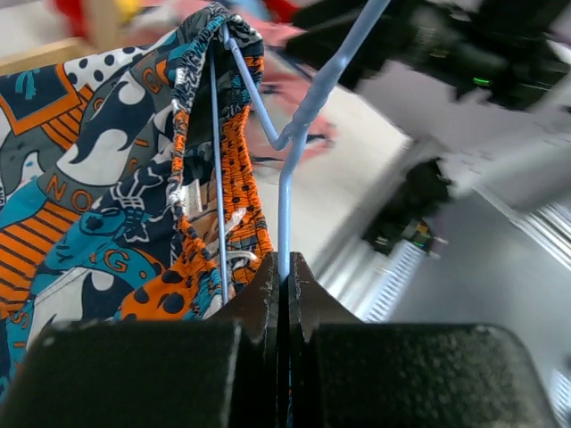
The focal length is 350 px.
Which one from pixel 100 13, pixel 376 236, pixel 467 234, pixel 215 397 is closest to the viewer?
pixel 215 397

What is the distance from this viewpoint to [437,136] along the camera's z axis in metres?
0.864

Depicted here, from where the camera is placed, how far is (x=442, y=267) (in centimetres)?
67.2

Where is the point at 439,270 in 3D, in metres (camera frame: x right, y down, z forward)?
(0.291, 0.110, 0.664)

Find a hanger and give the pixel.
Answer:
(299,125)

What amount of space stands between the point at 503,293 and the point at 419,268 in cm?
20.0

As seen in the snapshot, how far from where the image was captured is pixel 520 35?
30.0 cm

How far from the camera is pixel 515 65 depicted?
0.321m

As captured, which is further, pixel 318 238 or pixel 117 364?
pixel 318 238

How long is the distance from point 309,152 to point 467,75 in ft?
1.228

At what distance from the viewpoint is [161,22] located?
0.479m

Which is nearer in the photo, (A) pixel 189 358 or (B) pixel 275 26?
(A) pixel 189 358

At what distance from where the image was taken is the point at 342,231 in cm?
63.3

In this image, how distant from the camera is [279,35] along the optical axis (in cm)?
51.8

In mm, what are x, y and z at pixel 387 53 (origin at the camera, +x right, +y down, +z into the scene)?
(89, -143, 307)

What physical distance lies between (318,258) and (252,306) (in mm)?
507

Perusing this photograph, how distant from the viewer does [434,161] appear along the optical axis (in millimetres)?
583

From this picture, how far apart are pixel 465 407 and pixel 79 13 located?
73.2 centimetres
